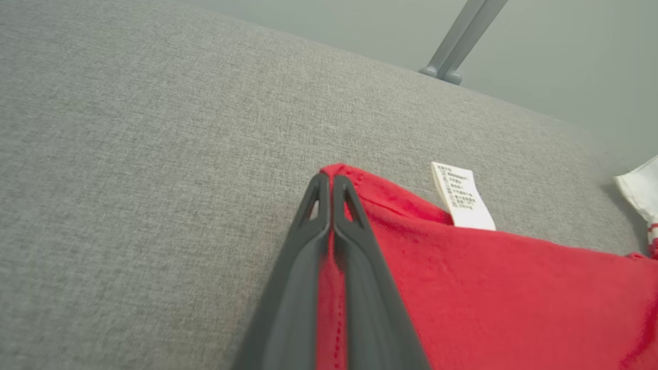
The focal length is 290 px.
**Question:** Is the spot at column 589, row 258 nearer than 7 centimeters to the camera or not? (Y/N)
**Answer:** N

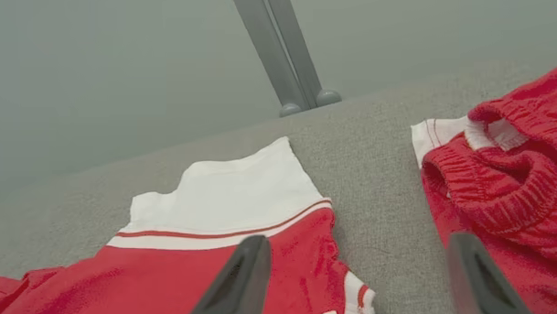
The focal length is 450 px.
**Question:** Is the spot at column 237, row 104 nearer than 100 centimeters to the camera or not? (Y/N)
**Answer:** Y

